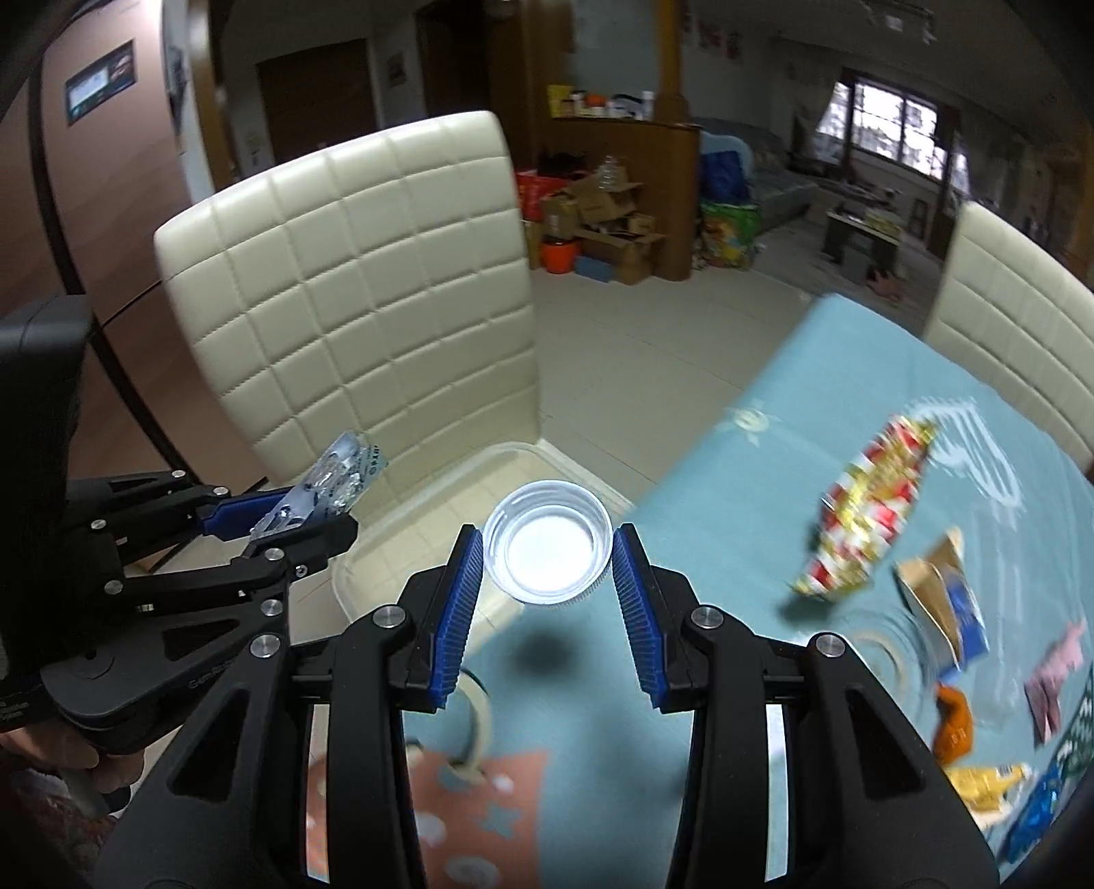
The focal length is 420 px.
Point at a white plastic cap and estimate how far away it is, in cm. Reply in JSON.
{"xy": [548, 551], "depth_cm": 13.2}
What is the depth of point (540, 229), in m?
2.12
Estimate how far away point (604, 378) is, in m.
1.54
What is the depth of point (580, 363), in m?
1.61
